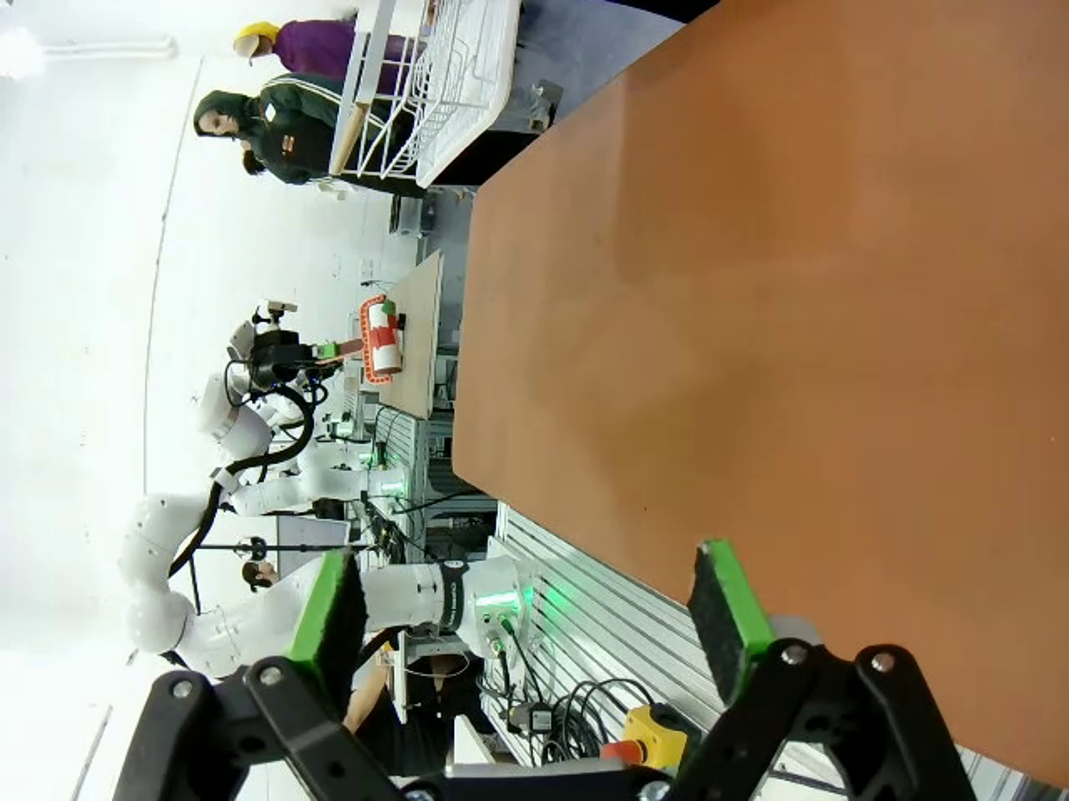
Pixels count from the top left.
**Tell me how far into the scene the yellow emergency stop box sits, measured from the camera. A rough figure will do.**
613 mm.

